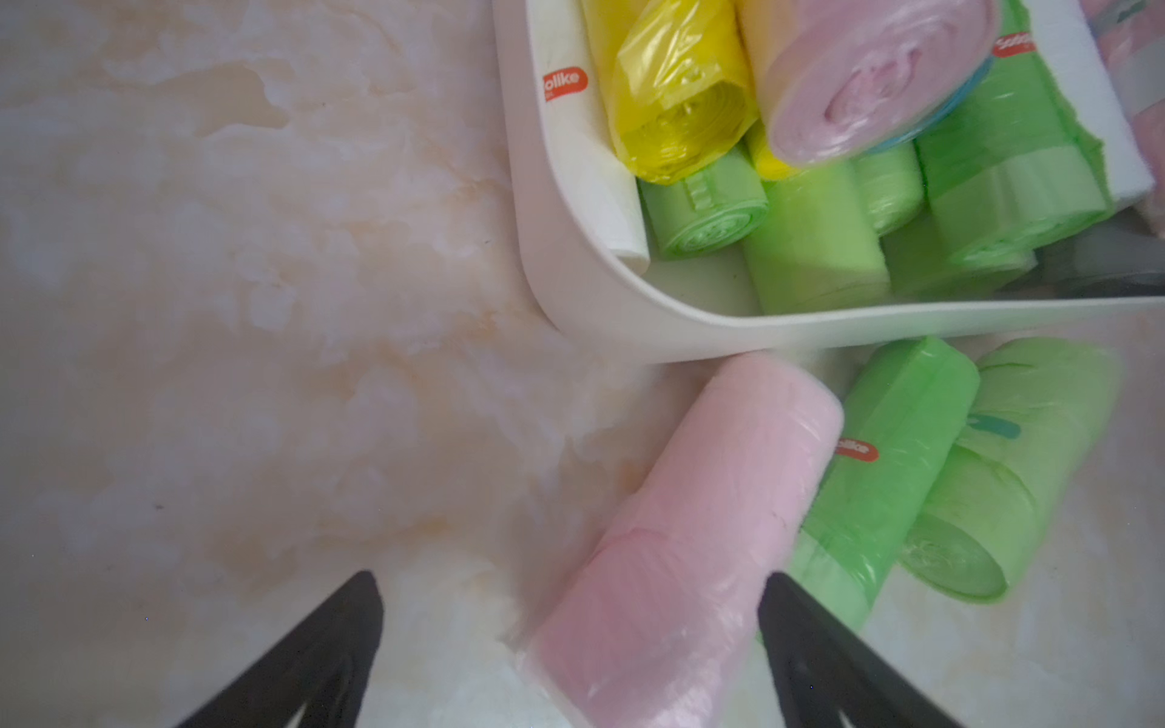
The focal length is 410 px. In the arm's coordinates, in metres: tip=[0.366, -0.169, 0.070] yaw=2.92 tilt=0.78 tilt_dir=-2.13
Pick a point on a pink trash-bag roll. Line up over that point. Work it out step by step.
Pink trash-bag roll: pixel (645, 635)
Where the gripper would land: (519, 550)
Error right in the picture: about 0.027 m
Error up in the picture: about -0.016 m
Picture right, in the arm's axes = (cos(yaw), sin(yaw)) = (cos(2.92), sin(2.92)) = (-0.976, 0.220)
Picture up, in the arm's axes = (-sin(yaw), cos(yaw)) = (-0.220, -0.976)
Move = error right * picture right + error up * picture up = 0.027 * (-0.976, 0.220) + (-0.016) * (-0.220, -0.976) = (-0.023, 0.022) m
Target = tip + move = (0.366, -0.169) + (-0.023, 0.022) = (0.343, -0.147) m
Length of the move = sqrt((-0.023)^2 + 0.022^2) = 0.032 m
Lined up before moving (within 0.02 m)? 0.032 >= 0.02, so no
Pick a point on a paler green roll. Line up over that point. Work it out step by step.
Paler green roll: pixel (1050, 383)
Where the gripper would land: (519, 550)
Error right in the picture: about 0.234 m
Error up in the picture: about 0.063 m
Picture right, in the arm's axes = (cos(yaw), sin(yaw)) = (cos(2.92), sin(2.92)) = (-0.976, 0.220)
Picture up, in the arm's axes = (-sin(yaw), cos(yaw)) = (-0.220, -0.976)
Move = error right * picture right + error up * picture up = 0.234 * (-0.976, 0.220) + 0.063 * (-0.220, -0.976) = (-0.242, -0.010) m
Target = tip + move = (0.366, -0.169) + (-0.242, -0.010) = (0.124, -0.179) m
Length of the move = sqrt((-0.242)^2 + (-0.010)^2) = 0.242 m
Lined up before moving (within 0.02 m)? 0.242 >= 0.02, so no
